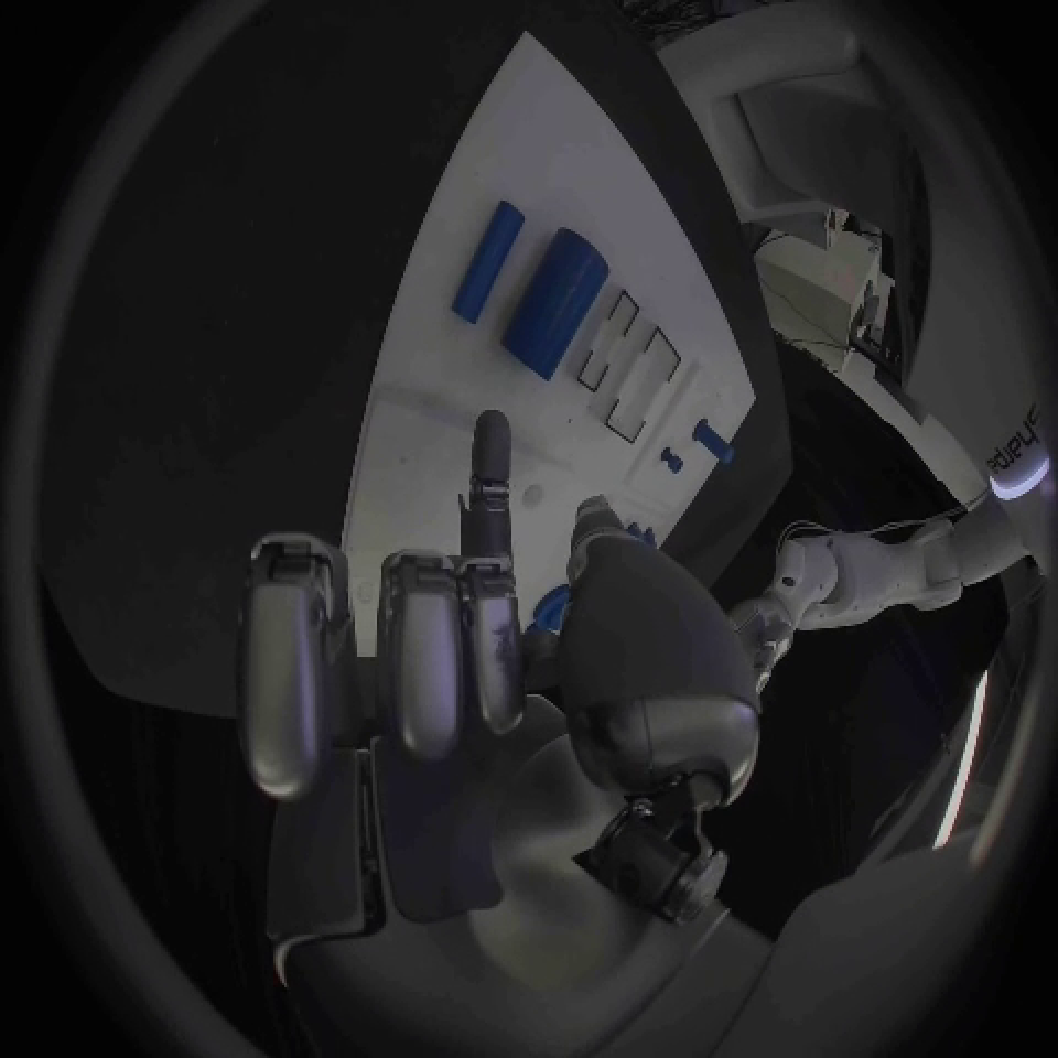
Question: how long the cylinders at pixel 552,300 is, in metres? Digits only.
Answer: 0.061

